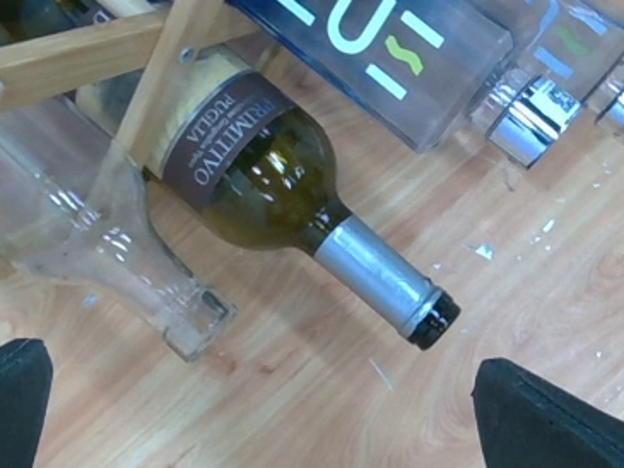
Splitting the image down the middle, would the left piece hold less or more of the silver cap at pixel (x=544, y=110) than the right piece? Less.
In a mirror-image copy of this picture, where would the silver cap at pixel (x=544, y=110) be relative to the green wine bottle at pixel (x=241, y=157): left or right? Left.
